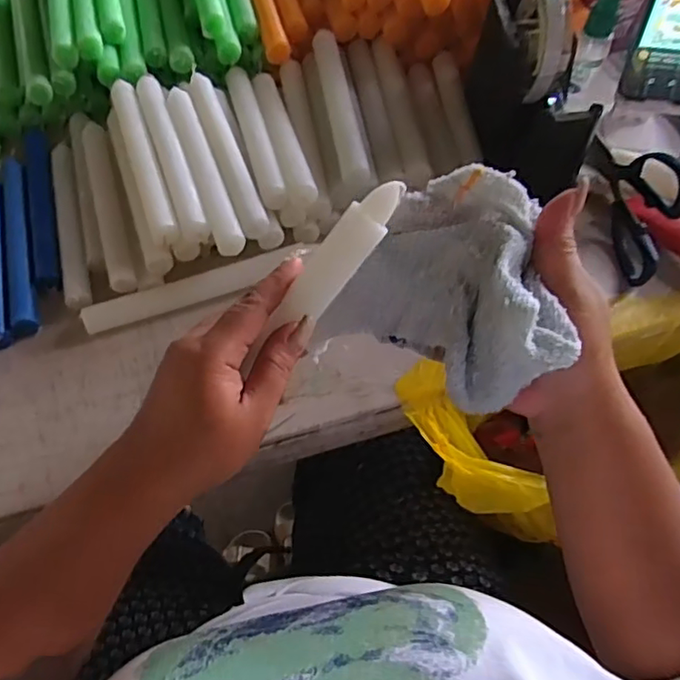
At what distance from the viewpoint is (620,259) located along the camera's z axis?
0.512 metres

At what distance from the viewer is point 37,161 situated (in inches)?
21.97

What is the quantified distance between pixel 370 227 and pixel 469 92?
1.235ft

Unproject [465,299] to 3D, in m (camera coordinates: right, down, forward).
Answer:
(0.065, -0.019, 0.327)

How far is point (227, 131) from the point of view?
1.699 ft

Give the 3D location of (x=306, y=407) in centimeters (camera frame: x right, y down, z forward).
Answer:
(-2.8, 5.4, 43.8)

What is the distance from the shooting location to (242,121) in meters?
0.551

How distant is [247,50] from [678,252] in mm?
442

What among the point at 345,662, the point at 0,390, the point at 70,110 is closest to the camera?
the point at 345,662

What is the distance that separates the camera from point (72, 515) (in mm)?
280

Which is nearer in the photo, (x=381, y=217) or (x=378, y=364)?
(x=381, y=217)

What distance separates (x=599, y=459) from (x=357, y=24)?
18.88 inches

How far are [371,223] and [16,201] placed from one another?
39.5cm

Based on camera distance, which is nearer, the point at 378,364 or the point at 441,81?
the point at 378,364

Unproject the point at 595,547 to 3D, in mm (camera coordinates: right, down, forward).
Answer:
(146, 123, 341)

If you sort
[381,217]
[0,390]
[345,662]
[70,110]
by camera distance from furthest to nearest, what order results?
[70,110], [0,390], [381,217], [345,662]

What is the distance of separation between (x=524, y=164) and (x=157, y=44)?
0.362m

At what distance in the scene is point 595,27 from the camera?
51.5 centimetres

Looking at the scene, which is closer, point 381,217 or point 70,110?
point 381,217

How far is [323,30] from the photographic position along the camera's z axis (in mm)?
602

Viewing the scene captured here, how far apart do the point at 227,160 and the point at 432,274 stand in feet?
0.808

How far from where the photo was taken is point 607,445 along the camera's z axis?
32.2 centimetres

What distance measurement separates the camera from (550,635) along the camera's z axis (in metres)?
0.271
